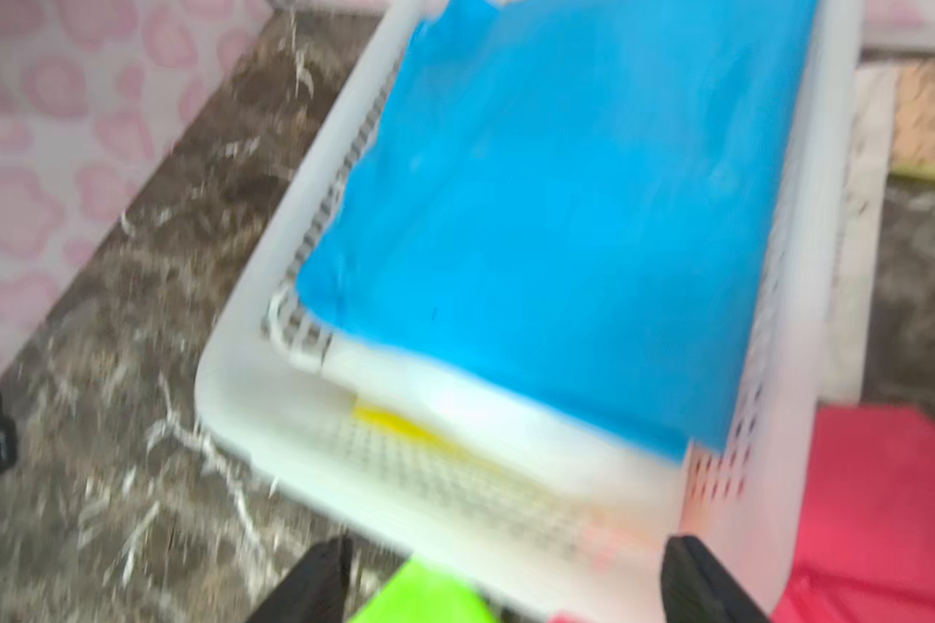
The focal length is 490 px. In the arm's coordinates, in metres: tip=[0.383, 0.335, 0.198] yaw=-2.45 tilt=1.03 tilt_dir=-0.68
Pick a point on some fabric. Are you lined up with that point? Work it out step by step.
Fabric: at (540, 244)
Spot straight below the gripper: (569, 583)
Offset right in the picture ≈ -0.003 m
Offset up in the picture ≈ 0.125 m
Picture right, in the arm's axes = (cos(yaw), sin(yaw)) = (cos(-2.45), sin(-2.45)) = (-0.770, -0.638)
Picture up, in the arm's axes = (-sin(yaw), cos(yaw)) = (0.638, -0.770)
Move = offset right × picture right + offset up × picture up = -0.003 × (-0.770, -0.638) + 0.125 × (0.638, -0.770) = (0.082, -0.094) m
Target = tip + move = (0.383, 0.335) + (0.082, -0.094) = (0.465, 0.241) m
Distance to move = √(0.082² + (-0.094)²) = 0.125 m
Lined up (within 0.02 m)? 0.125 ≥ 0.02, so no
